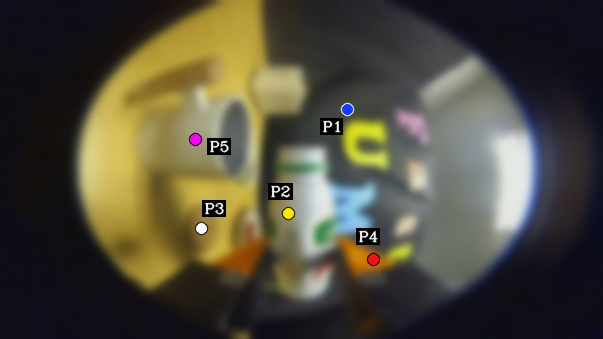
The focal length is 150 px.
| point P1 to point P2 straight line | 1034 millimeters |
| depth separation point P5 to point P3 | 103 millimeters |
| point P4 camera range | 90 millimeters |
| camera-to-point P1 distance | 930 millimeters |
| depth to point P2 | 100 millimeters |
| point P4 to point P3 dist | 224 millimeters |
